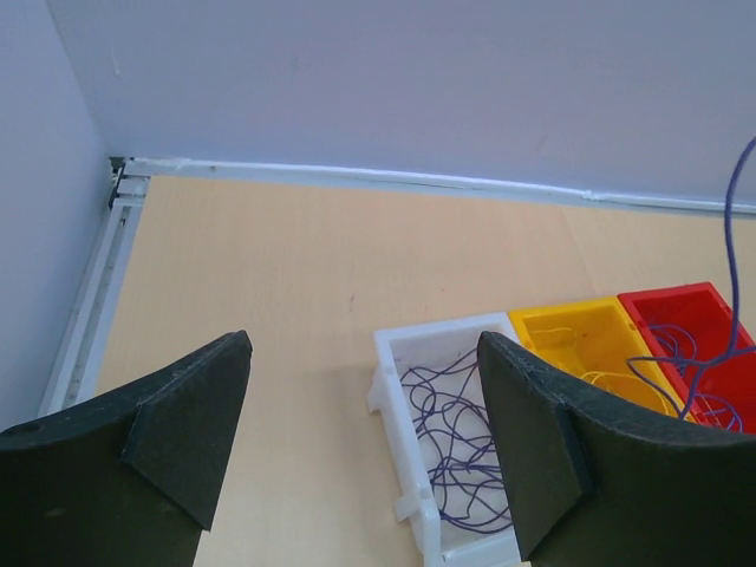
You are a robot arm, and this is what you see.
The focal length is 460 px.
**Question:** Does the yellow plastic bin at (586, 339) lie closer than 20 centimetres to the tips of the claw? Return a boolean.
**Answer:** False

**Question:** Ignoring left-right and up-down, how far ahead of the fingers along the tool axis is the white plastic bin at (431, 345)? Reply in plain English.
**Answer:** 12.6 centimetres from the fingertips.

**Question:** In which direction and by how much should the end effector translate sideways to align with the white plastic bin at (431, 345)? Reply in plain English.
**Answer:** Around 4.8 centimetres right.

